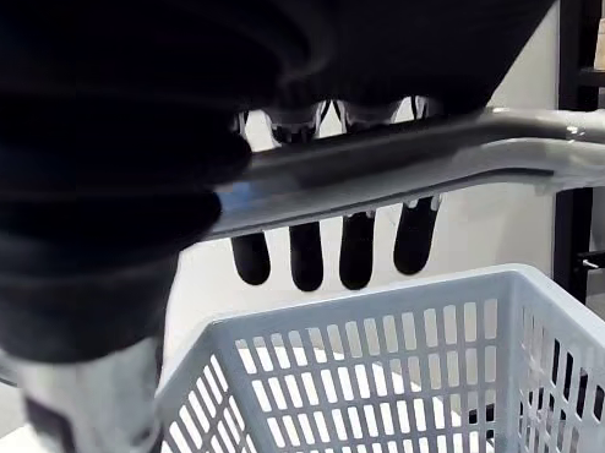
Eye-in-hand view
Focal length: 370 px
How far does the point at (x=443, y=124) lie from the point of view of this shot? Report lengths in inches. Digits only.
3.0

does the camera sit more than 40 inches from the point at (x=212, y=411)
no

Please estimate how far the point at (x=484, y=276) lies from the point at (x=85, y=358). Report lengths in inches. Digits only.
10.6

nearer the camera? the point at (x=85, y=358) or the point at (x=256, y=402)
point at (x=85, y=358)

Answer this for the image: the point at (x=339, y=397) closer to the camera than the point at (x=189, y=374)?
no

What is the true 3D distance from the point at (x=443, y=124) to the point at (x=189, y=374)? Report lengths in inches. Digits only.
9.4

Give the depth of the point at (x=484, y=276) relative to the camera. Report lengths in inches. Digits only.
10.6

